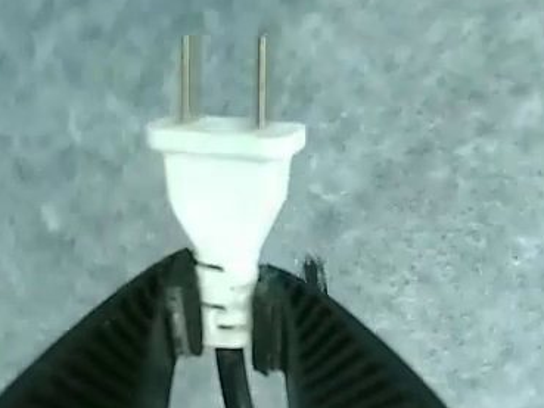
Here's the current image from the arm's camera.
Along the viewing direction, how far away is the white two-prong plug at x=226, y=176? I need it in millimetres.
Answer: 108 mm.
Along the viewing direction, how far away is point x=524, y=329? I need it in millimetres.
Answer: 193 mm.
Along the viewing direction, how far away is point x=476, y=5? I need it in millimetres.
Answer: 150 mm.
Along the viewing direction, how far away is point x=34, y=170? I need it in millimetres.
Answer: 172 mm.
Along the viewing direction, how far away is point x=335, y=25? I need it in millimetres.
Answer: 153 mm.
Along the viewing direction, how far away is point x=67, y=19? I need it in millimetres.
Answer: 153 mm.
